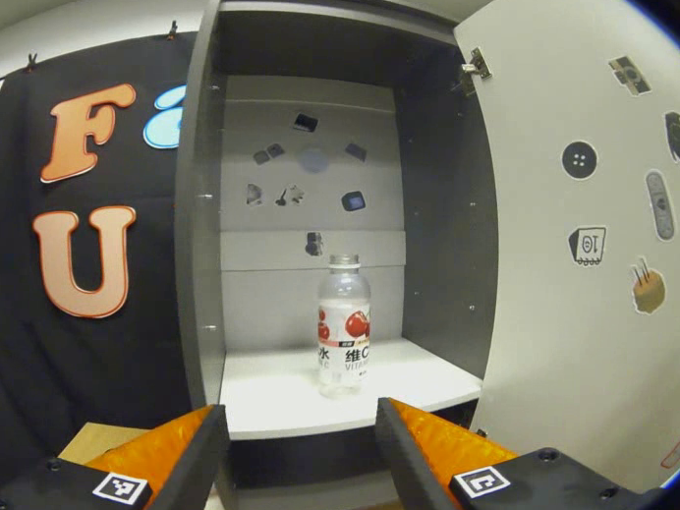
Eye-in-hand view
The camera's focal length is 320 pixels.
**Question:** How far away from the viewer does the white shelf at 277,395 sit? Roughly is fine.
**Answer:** Close to 39 cm.

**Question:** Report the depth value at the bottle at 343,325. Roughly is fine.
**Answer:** I'd say 36 cm.

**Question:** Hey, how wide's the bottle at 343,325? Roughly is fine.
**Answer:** Around 6 cm across.

